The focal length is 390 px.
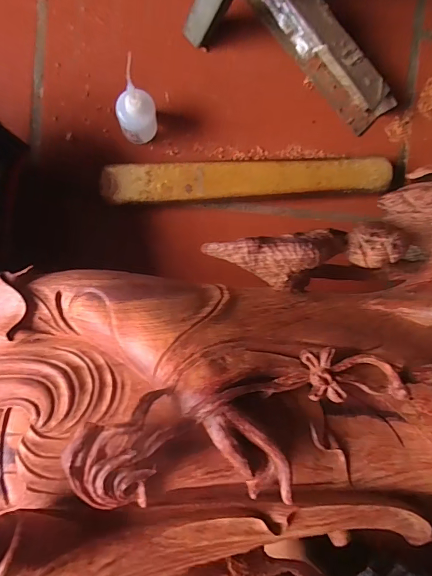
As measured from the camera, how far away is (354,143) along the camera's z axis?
0.434 m

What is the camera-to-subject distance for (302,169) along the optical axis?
400 mm

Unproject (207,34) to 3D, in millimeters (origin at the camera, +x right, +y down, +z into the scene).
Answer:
(-8, -251, 382)

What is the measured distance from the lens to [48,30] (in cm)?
38.7

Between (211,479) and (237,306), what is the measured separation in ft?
0.259

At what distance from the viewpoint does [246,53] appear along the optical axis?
41.0 centimetres

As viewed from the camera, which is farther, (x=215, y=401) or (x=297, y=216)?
(x=297, y=216)

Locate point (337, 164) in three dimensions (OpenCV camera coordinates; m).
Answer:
(0.128, -0.130, 0.407)

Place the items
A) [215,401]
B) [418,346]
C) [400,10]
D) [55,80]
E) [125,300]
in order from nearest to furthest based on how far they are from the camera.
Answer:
[215,401] → [125,300] → [418,346] → [55,80] → [400,10]

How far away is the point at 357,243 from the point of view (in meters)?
0.216

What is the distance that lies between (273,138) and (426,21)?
218mm

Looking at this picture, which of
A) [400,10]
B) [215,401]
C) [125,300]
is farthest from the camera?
[400,10]

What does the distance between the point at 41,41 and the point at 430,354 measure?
446mm

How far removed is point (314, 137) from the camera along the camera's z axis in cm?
42.9

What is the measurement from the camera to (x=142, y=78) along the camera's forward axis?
399 millimetres

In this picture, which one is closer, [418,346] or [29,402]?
[29,402]

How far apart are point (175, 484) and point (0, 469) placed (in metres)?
0.076

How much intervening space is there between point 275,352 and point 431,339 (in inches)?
4.08

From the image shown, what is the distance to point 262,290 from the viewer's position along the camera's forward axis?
0.217 metres

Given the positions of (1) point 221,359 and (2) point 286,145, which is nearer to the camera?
(1) point 221,359

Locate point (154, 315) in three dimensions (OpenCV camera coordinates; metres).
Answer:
(-0.027, 0.012, 0.172)

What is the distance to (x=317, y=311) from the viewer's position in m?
0.210

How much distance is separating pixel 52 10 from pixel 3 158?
18.8 centimetres
